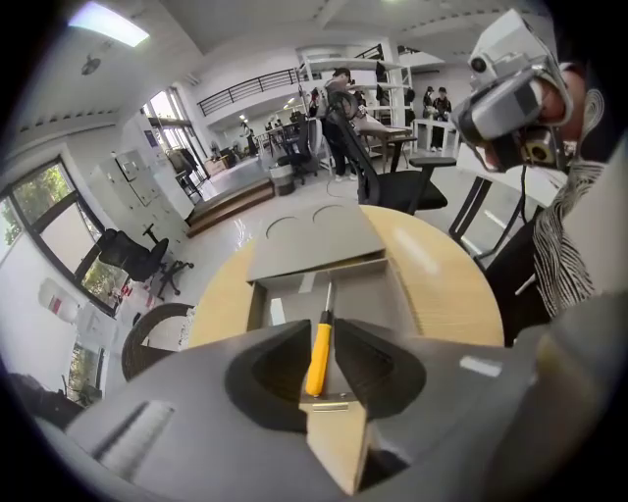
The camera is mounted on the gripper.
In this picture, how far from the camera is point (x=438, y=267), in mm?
228 mm.
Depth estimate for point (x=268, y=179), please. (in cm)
254.3 cm.
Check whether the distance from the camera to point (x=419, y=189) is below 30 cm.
No.
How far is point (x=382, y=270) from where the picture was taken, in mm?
232 mm.
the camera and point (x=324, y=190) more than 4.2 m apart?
No.
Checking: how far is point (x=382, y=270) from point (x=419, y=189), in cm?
70.8 cm.
